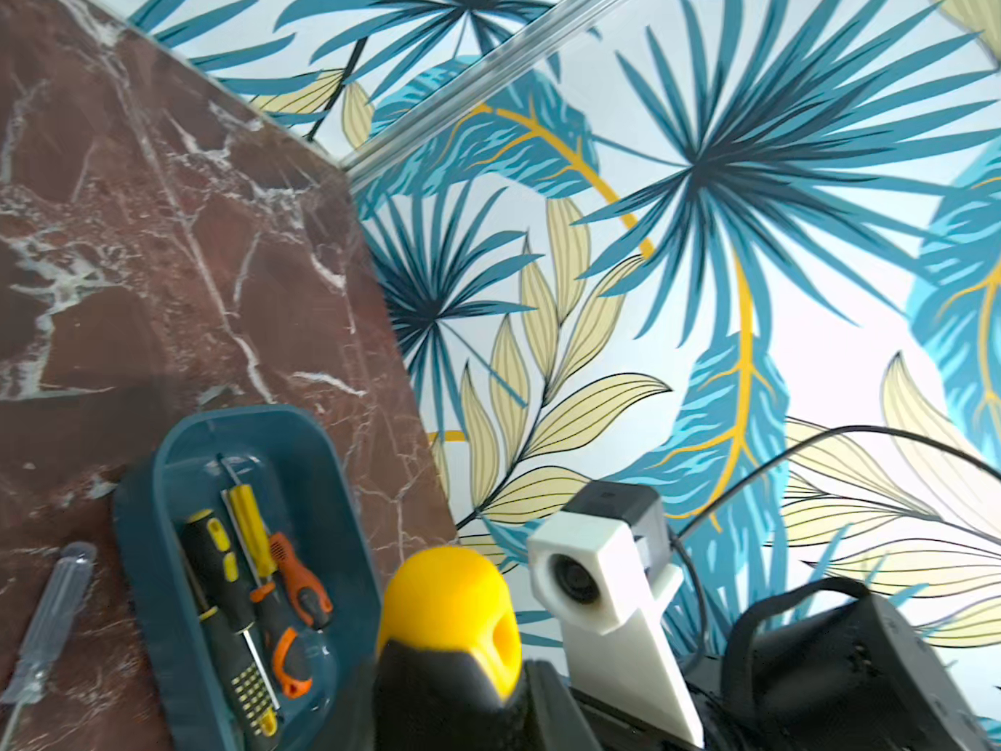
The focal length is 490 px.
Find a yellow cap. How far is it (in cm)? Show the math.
Position in the image: (449, 611)
Edge pixels: (389, 585), (519, 638)
Apparent size = sqrt((519 - 389)^2 + (638 - 585)^2) = 140 px
True size: about 2.1 cm
Distance = focal length * true size / apparent size = 490 * 2.1 / 140 = 7.3 cm
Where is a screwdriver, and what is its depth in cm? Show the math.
Position in the image: (207, 544)
Edge pixels: (194, 514), (277, 705)
Apparent size = sqrt((277 - 194)^2 + (705 - 514)^2) = 208 px
True size: about 13.8 cm
Distance = focal length * true size / apparent size = 490 * 13.8 / 208 = 32.5 cm
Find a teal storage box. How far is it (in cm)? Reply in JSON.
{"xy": [275, 445], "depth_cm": 41.0}
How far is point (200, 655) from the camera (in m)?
0.259
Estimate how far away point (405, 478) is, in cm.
63.5
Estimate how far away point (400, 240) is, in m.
0.811
